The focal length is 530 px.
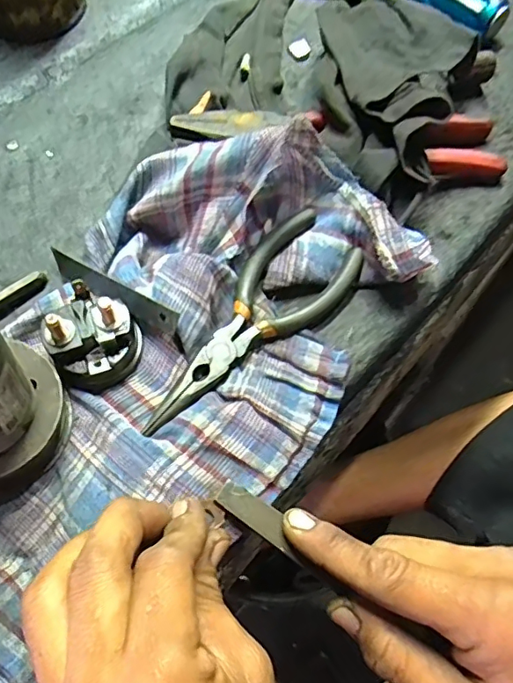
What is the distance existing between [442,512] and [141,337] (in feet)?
1.174

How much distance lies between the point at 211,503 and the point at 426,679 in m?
0.113

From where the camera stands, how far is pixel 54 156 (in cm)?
33.6

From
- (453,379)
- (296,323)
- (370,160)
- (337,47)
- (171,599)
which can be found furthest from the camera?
(453,379)

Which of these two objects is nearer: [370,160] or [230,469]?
[230,469]

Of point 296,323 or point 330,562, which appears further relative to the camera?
point 296,323

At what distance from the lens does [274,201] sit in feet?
1.038

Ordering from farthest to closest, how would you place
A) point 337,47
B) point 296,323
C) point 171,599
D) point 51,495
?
point 337,47 > point 296,323 > point 51,495 > point 171,599

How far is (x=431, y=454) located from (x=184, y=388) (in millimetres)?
323

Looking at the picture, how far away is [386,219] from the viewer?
29.7cm

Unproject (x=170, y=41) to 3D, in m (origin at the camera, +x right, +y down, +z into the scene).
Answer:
(-0.063, -0.208, 0.406)

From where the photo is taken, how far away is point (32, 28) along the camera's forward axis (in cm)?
38.1

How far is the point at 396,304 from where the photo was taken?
30.4 cm

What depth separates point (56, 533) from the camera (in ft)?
0.741

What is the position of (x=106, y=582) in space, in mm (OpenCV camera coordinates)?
(-52, 84, 171)

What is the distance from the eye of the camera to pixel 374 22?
362 millimetres

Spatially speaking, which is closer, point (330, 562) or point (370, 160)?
point (330, 562)

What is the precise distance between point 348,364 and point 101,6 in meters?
0.324

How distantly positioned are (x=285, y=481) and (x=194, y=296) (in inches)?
4.04

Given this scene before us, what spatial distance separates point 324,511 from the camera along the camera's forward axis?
1.774 feet

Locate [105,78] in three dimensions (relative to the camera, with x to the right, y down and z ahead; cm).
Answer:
(-10.3, -17.2, 37.6)

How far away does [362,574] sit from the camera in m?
0.208

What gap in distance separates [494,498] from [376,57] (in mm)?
358
